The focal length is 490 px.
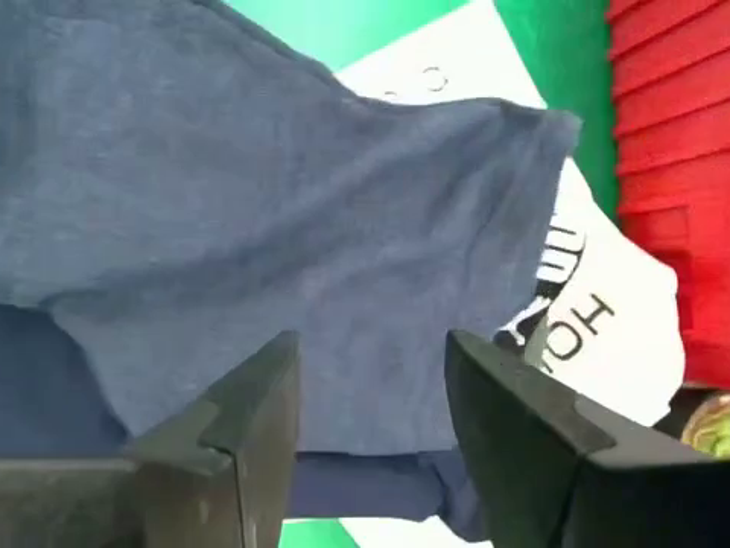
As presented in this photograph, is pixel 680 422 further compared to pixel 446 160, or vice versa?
pixel 680 422

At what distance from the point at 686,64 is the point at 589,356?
0.701ft

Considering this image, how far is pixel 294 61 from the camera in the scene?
0.21 metres

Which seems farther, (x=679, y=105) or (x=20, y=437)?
(x=679, y=105)

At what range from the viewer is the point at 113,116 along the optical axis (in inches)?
6.98

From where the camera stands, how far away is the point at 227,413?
6.7cm

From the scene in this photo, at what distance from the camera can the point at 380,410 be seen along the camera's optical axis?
0.708 ft

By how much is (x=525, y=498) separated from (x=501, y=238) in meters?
0.17

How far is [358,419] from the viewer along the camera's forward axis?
0.21 metres

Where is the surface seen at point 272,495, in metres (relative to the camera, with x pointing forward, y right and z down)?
(0.076, -0.014, 0.035)

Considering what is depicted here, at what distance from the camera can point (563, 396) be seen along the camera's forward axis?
0.07 meters

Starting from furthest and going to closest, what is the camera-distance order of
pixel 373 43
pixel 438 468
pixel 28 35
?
pixel 373 43 → pixel 438 468 → pixel 28 35

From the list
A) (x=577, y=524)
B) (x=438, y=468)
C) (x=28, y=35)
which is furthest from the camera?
(x=438, y=468)

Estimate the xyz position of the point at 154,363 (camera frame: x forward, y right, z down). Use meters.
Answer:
(0.176, -0.077, 0.033)

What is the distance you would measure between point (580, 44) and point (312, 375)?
0.37 metres

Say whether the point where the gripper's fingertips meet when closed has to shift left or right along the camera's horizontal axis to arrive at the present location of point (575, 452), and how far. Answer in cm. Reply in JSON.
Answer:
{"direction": "right", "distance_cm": 2.3}

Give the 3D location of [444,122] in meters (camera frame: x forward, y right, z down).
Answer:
(0.233, 0.037, -0.070)

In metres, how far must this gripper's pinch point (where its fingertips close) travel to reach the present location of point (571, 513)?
0.05

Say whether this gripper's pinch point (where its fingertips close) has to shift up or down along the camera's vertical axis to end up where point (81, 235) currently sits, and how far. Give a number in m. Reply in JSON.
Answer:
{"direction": "up", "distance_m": 0.033}

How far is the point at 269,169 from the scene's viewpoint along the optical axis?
0.20 meters

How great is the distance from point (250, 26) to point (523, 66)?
25.5cm

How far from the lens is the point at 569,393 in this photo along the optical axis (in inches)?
2.97

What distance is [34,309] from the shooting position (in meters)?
0.17

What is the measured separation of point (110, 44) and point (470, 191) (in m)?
0.17

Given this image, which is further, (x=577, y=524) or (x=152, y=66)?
(x=152, y=66)

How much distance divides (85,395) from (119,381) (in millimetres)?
14

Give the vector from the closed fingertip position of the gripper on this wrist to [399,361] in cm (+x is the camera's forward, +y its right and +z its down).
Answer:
(10.9, 1.2, 1.9)
